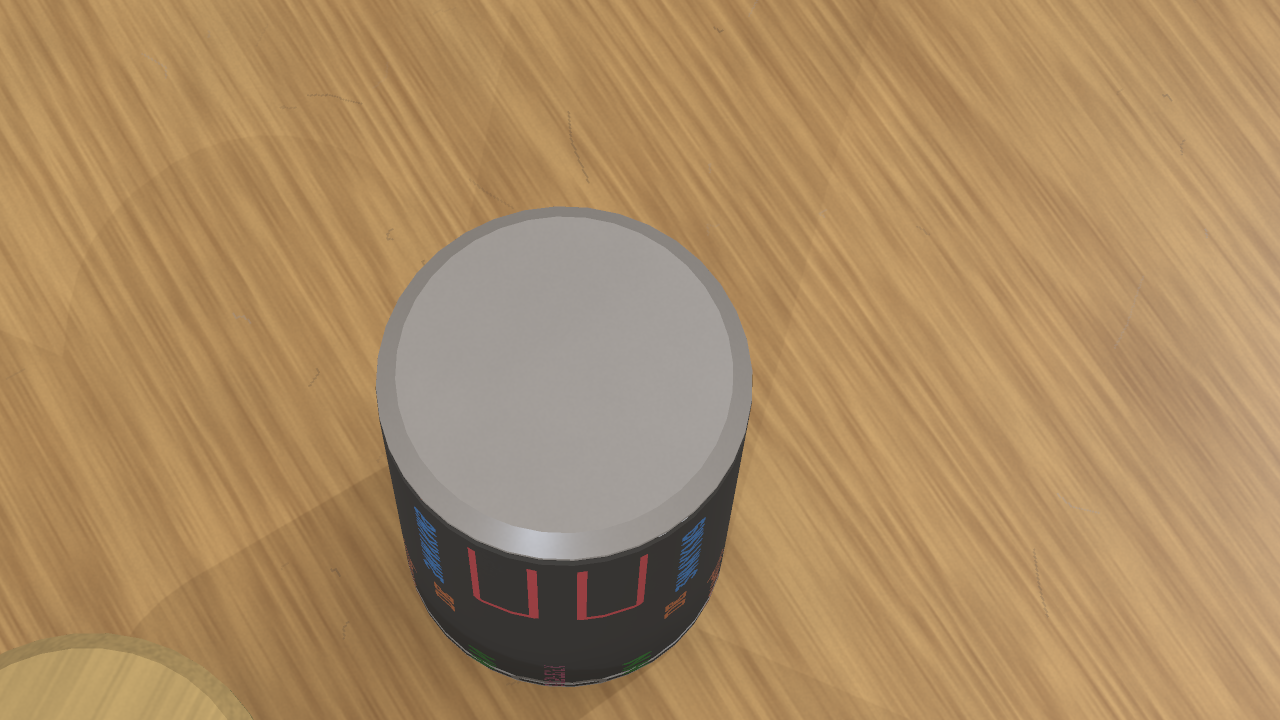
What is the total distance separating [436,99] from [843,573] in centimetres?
15.6

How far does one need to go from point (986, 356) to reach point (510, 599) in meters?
0.156

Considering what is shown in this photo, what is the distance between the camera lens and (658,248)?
0.526 metres

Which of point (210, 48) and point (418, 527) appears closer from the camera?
point (418, 527)

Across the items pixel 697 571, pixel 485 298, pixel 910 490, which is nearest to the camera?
pixel 485 298

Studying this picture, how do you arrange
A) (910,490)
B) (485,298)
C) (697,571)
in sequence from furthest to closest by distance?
(910,490), (697,571), (485,298)

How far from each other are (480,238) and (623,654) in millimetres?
110

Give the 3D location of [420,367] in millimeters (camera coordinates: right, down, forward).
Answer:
(-43, 1, 515)

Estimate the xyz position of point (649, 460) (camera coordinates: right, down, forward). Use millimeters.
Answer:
(2, 19, 510)

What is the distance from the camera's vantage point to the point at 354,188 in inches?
25.55

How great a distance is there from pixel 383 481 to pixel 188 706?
5.46 inches

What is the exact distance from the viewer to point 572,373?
0.516 metres

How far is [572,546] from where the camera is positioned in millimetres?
505

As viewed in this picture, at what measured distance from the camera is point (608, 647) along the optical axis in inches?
22.57

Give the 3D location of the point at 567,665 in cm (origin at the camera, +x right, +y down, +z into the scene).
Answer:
(-1.6, 6.7, 58.3)

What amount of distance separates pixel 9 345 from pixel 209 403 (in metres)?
0.051

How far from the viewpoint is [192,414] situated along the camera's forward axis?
62.7 centimetres

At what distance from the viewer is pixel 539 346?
517mm

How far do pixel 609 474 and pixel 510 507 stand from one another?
20 mm

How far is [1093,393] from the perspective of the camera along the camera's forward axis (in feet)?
2.082

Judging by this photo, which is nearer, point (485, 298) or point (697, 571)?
point (485, 298)

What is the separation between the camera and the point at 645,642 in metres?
0.583

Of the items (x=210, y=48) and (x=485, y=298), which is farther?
(x=210, y=48)
